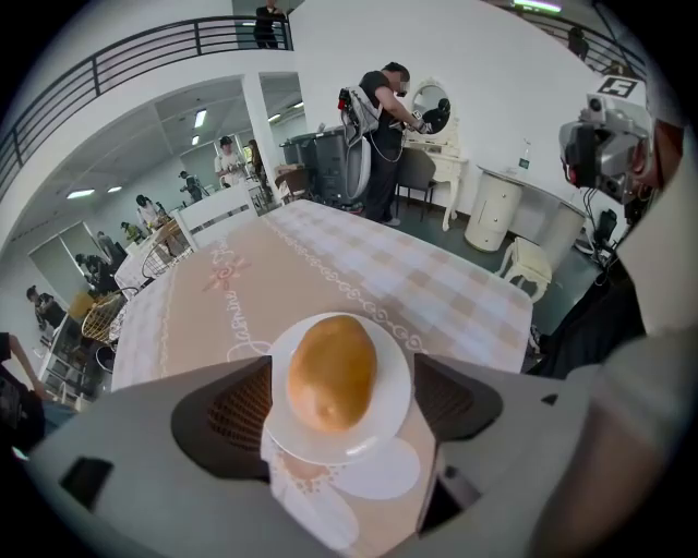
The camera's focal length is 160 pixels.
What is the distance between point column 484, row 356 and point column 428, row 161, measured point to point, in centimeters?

171.1 centimeters

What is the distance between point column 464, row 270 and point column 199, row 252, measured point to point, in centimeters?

63.6 centimeters

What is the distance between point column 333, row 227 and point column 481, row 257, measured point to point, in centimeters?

149.0 centimeters

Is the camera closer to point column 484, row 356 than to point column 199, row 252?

yes

